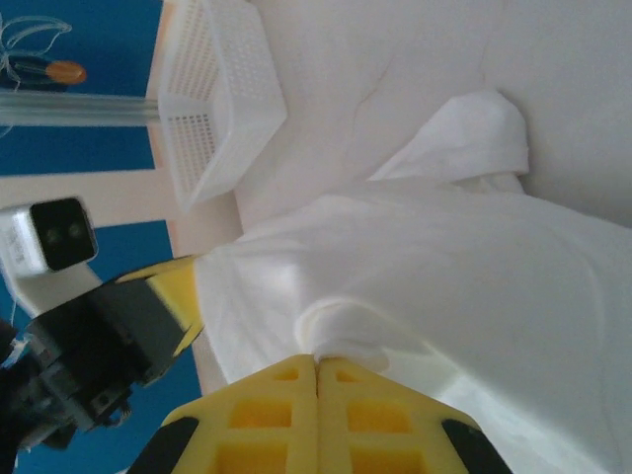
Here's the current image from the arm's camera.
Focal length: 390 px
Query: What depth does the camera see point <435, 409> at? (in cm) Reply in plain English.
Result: The picture puts point <435, 409> at a depth of 6.7 cm.
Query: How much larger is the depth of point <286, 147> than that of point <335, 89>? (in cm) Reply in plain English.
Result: Relative to point <335, 89>, point <286, 147> is further back by 11.6 cm.
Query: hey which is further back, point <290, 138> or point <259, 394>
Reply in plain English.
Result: Of the two, point <290, 138> and point <259, 394>, the farther is point <290, 138>.
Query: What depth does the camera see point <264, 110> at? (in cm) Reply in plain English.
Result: The picture puts point <264, 110> at a depth of 51.4 cm.
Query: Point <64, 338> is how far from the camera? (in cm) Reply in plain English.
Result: The z-distance from the camera to point <64, 338> is 20.6 cm.
